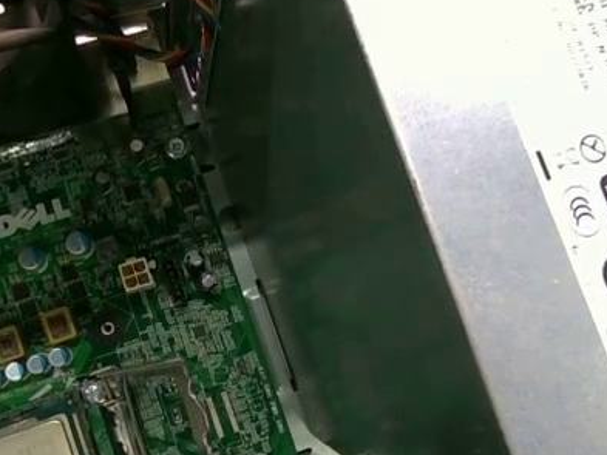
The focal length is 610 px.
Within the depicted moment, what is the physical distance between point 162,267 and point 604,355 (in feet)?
0.515

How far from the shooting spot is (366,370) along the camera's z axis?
139 millimetres

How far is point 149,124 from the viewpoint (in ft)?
0.740

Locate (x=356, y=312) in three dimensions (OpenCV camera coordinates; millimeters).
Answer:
(11, 18, 133)

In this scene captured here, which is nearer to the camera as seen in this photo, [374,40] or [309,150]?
[374,40]

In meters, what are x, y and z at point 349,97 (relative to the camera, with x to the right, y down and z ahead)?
(0.007, -0.021, 0.102)

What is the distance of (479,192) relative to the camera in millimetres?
92

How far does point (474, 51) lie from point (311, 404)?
0.150 m

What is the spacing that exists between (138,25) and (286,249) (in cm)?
9.0

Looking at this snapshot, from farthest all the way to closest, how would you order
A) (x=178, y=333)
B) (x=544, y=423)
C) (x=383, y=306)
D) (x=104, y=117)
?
1. (x=178, y=333)
2. (x=104, y=117)
3. (x=383, y=306)
4. (x=544, y=423)

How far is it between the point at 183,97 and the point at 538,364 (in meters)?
0.183

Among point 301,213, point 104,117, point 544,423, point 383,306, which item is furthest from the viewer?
point 104,117

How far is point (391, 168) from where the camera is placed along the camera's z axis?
95 millimetres

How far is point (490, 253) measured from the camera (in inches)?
3.56

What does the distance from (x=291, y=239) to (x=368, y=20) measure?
83 millimetres

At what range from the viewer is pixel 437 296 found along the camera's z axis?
3.68 inches

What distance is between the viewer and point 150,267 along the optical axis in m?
0.212

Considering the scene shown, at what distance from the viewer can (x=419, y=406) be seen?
0.114 m

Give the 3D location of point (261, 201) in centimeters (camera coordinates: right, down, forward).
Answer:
(-1.3, -0.8, 18.8)

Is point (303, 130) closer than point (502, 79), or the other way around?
point (502, 79)

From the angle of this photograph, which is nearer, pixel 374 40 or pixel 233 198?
pixel 374 40

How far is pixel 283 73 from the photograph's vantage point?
12.9 cm
